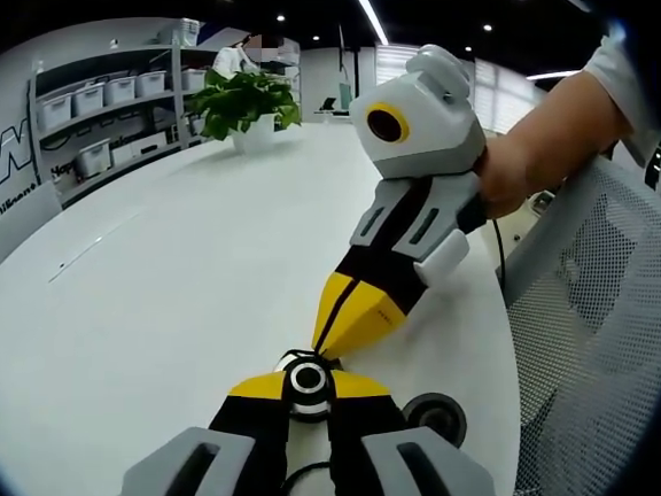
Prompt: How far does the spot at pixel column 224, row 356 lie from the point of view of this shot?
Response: roughly 0.144 m

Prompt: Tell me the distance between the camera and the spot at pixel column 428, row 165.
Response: roughly 0.131 m

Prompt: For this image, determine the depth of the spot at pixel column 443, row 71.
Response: roughly 0.096 m

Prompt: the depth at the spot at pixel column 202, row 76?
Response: roughly 1.829 m

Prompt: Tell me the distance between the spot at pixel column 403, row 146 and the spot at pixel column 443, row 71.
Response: roughly 0.054 m

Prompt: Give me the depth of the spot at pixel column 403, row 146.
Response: roughly 0.129 m

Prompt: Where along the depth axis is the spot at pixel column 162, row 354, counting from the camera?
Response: roughly 0.137 m

